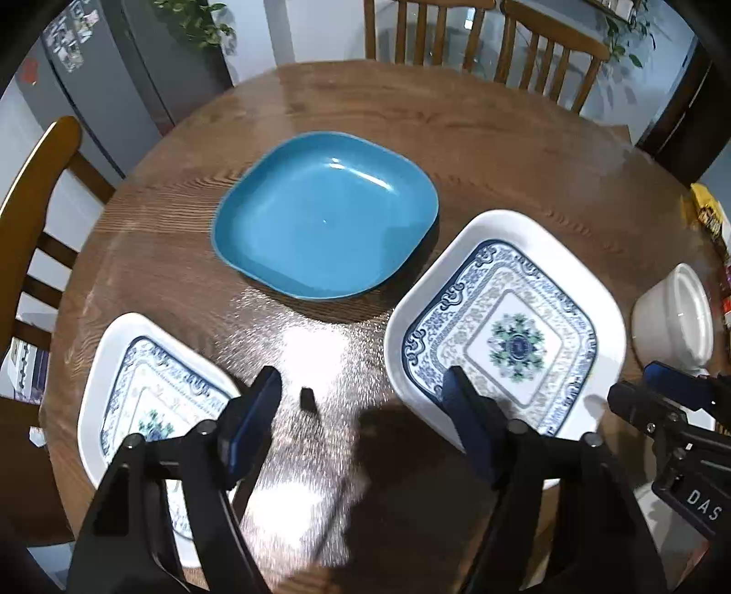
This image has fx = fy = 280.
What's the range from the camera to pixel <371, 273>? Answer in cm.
17.3cm

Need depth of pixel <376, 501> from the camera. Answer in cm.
12.6cm

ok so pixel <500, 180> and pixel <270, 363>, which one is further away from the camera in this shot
pixel <500, 180>

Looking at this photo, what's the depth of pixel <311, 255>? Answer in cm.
17.8cm

